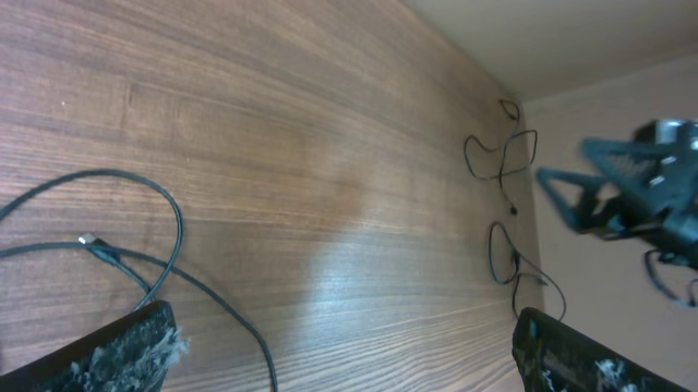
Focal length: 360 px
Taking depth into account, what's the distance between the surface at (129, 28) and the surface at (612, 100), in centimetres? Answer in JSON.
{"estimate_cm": 101.9}
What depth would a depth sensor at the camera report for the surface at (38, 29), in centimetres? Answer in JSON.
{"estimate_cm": 23.2}
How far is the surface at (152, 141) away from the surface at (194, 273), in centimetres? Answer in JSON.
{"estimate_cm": 11.0}
